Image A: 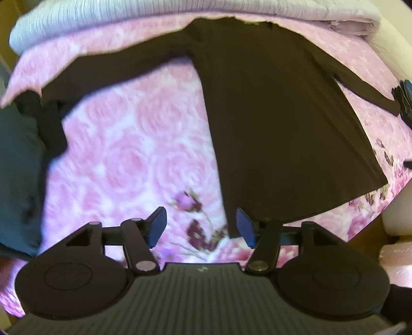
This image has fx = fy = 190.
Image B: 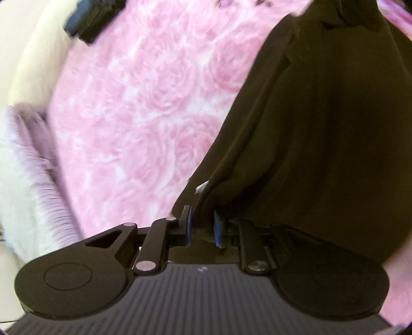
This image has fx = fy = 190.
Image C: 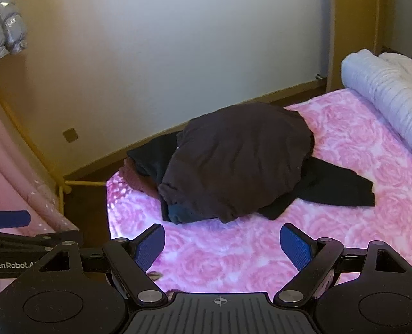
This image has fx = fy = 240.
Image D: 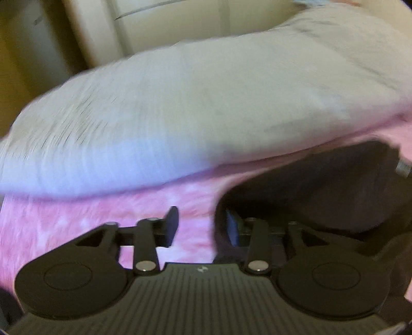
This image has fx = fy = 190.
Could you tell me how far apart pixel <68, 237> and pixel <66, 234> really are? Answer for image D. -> around 10 mm
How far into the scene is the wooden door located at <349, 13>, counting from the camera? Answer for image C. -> around 1224 mm
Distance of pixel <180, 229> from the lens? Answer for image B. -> around 104 mm
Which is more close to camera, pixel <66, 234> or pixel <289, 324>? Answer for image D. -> pixel <289, 324>
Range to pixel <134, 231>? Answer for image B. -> around 91 mm
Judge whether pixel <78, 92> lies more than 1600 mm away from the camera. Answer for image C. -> no
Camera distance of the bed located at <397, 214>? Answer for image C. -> around 438 mm
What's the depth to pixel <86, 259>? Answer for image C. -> around 78 mm
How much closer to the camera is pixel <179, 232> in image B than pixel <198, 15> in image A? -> 446 mm
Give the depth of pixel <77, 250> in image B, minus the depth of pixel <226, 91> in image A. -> -338 mm
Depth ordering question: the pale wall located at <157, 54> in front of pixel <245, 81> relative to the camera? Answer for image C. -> yes
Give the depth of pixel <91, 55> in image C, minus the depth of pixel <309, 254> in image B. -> 1002 mm
